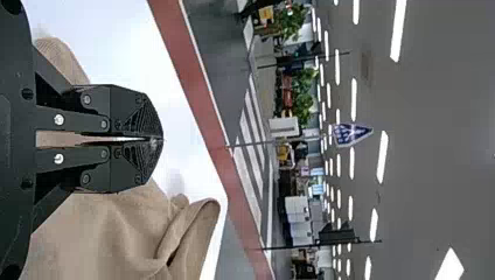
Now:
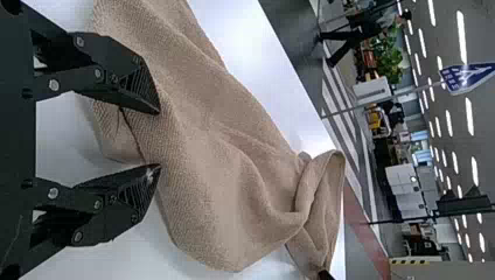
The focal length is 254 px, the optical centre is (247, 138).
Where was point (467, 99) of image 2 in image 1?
[352, 149]
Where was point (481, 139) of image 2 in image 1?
[357, 183]
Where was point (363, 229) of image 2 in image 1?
[257, 254]
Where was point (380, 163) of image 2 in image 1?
[281, 193]
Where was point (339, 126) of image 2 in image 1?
[250, 155]
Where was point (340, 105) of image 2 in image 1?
[254, 136]
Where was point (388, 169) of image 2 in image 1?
[287, 199]
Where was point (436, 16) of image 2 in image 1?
[340, 77]
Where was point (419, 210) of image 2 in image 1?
[307, 238]
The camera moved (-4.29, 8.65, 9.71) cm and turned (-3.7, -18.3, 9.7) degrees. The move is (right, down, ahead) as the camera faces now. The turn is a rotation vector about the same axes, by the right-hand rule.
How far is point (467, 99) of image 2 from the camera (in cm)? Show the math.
Match in image 1: (352, 149)
Lens distortion: small
Corrected for the turn = (352, 149) rotated by (3.7, 18.3, -9.7) degrees = (465, 103)
Parallax in y = 103 − 99 = 4 px, too small to triangulate
Estimated depth ≈ 644.2 cm
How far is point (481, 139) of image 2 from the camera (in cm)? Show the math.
Match in image 1: (357, 183)
Lens distortion: small
Corrected for the turn = (357, 183) rotated by (3.7, 18.3, -9.7) degrees = (478, 143)
Parallax in y = 143 − 139 = 4 px, too small to triangulate
Estimated depth ≈ 630.2 cm
